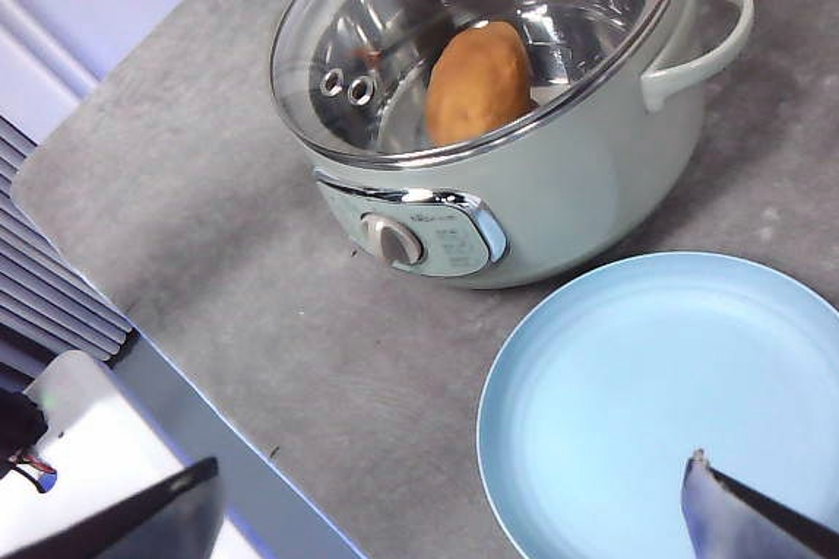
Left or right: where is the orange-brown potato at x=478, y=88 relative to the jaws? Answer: Right.
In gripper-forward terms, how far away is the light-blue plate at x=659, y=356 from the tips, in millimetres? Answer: 228 millimetres.
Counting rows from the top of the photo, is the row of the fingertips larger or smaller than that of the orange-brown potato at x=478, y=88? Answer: Larger.
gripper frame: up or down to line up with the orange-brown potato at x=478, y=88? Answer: Up.
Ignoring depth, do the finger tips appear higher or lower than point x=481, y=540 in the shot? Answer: Higher.
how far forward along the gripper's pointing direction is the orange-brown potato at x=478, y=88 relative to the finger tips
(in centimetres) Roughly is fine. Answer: 29 centimetres.
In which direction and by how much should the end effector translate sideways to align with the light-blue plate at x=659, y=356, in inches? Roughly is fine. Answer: 5 inches to the right.
